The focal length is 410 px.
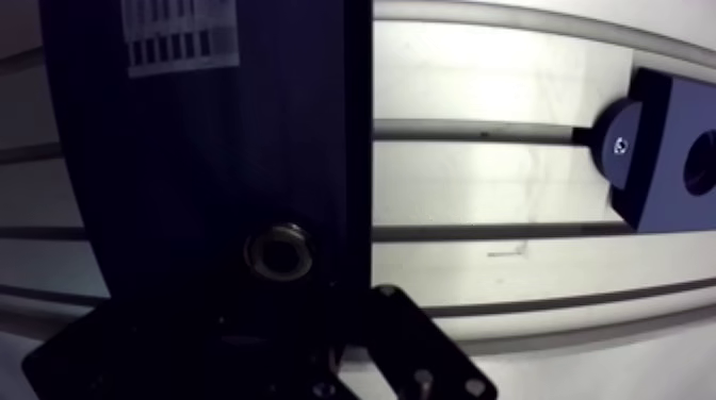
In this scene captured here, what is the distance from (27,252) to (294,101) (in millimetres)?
202

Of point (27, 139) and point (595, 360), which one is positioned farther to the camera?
point (595, 360)

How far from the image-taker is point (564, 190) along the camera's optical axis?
17.8cm

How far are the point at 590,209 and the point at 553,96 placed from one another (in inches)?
2.54

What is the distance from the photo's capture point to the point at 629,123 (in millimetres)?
151

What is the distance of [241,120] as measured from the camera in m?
0.156

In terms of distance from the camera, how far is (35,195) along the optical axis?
178 mm

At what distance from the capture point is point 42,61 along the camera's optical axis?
0.147m

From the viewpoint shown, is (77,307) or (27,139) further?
(77,307)

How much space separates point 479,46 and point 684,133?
10.3cm

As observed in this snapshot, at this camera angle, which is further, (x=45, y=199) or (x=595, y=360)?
(x=595, y=360)

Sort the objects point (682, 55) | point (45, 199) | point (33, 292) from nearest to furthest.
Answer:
point (682, 55)
point (45, 199)
point (33, 292)

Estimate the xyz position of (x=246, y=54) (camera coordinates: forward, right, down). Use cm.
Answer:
(14.4, -4.1, -6.0)

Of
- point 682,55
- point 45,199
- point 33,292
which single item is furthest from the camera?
point 33,292

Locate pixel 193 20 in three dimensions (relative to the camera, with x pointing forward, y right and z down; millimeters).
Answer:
(136, -62, -73)

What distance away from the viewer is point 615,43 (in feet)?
0.478

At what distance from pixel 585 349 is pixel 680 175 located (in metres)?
0.127

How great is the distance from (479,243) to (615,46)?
11.5 centimetres

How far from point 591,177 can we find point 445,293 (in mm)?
95

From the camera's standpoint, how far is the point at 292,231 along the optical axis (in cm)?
17.1

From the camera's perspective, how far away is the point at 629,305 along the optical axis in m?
0.216

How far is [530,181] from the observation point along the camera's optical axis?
17.5 centimetres

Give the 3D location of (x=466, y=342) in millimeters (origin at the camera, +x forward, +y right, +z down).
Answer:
(223, 65, 76)
